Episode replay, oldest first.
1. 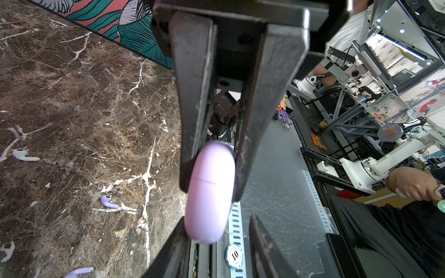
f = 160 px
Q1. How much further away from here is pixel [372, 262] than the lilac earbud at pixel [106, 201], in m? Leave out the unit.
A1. 0.277

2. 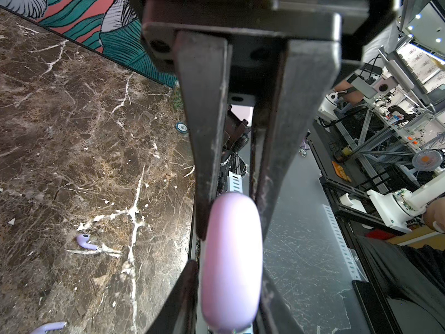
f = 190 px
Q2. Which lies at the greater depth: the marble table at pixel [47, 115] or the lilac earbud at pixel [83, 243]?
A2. marble table

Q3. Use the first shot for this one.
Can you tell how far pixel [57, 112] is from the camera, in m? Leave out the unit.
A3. 0.331

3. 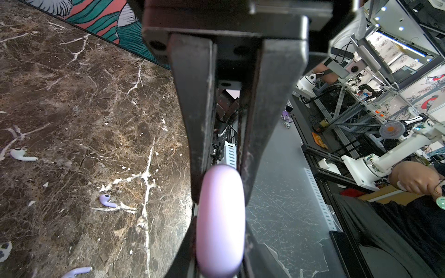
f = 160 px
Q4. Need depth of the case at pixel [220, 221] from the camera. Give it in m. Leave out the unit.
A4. 0.062

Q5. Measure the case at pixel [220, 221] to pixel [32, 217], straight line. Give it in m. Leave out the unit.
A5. 0.334

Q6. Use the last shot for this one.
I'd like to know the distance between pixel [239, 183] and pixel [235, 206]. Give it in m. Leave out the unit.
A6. 0.011

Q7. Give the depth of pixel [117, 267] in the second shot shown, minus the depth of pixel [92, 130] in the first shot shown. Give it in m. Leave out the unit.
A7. -0.058

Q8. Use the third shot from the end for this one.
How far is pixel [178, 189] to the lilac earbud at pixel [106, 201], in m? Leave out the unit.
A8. 0.136

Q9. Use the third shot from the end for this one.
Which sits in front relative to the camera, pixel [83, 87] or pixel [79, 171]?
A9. pixel [79, 171]

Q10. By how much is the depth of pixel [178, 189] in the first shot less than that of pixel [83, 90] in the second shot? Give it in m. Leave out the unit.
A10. 0.076

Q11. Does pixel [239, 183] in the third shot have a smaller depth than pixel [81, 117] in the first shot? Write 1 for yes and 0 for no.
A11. 1

